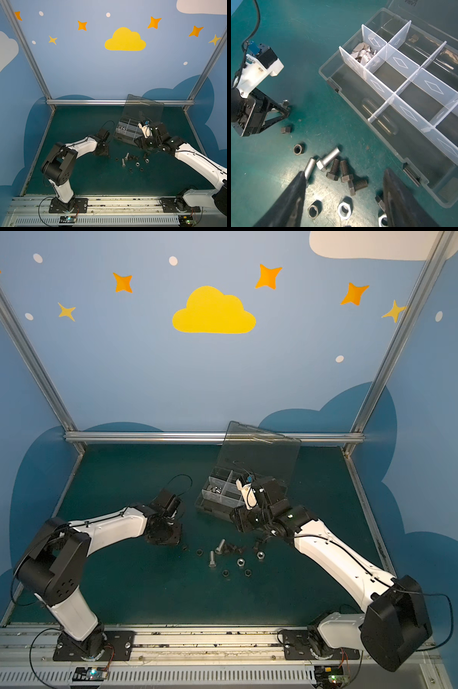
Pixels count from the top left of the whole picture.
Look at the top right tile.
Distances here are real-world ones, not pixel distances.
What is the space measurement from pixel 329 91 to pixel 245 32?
0.402 meters

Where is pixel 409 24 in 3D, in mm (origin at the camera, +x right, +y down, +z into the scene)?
(126, -162, 248)

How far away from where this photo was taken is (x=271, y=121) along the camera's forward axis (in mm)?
264

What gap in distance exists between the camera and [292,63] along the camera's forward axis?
351mm

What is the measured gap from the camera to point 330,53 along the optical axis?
1.096 ft

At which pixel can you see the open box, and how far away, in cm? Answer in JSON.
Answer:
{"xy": [418, 149], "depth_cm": 24.3}

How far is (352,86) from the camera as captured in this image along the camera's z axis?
0.297 meters

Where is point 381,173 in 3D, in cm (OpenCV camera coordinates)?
(6.8, 10.3, 24.4)

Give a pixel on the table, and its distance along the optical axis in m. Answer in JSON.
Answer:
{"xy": [334, 29], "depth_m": 0.352}

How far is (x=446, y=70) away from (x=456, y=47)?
39mm

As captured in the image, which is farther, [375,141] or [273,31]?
[273,31]

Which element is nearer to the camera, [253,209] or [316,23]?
[253,209]

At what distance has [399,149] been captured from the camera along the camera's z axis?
0.248 m

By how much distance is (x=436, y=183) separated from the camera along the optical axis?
227 mm

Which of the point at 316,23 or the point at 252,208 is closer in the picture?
the point at 252,208

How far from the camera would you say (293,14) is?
1.312ft

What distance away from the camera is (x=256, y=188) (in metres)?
0.281

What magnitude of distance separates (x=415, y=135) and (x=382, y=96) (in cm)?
9.4

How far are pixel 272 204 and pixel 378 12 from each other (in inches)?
17.74

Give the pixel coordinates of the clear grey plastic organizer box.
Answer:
[350,86]
